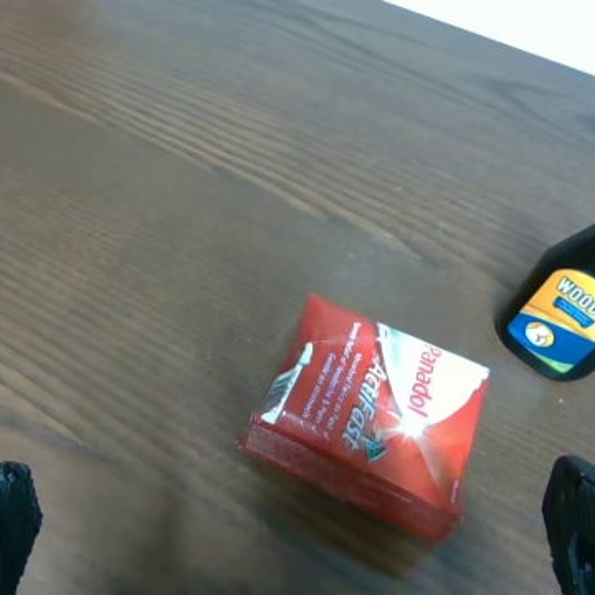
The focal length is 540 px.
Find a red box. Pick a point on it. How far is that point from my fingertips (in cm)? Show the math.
Where the fingertips would meet: pixel (273, 488), depth ~ 9.5 cm
Red box: pixel (364, 422), depth ~ 20.3 cm
Forward = object depth - fingertip depth = 20.3 - 9.5 = 10.8 cm
Right of the fingertips ~ 3.3 cm
Down from the fingertips ~ 1.3 cm
Distance = sqrt(forward**2 + right**2 + down**2) = sqrt(10.8**2 + 3.3**2 + 1.3**2) = 11.4 cm
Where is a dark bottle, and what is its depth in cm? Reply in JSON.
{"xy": [584, 303], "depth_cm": 23.4}
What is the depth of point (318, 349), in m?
0.220
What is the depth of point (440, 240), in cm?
32.6
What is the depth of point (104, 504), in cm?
20.2
